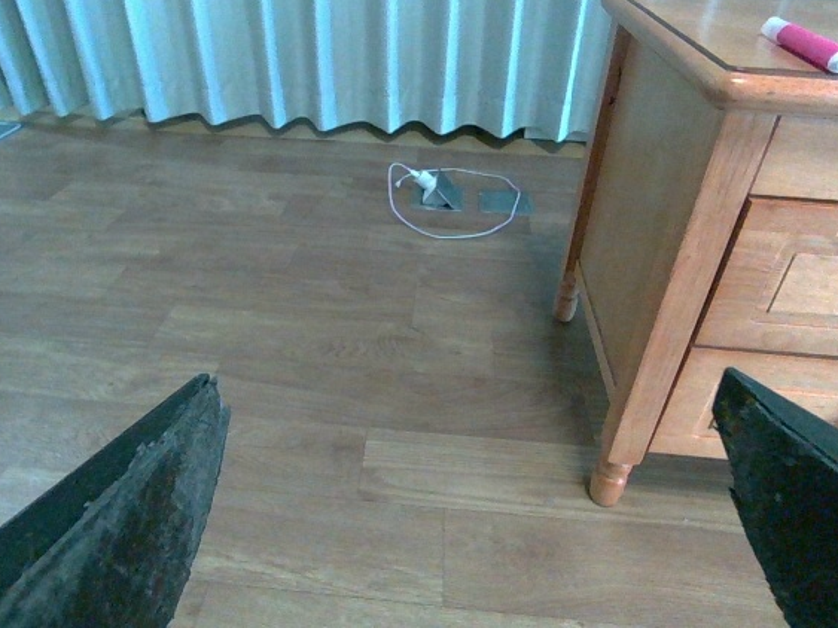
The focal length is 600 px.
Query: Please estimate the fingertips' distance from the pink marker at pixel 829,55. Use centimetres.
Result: 44.3
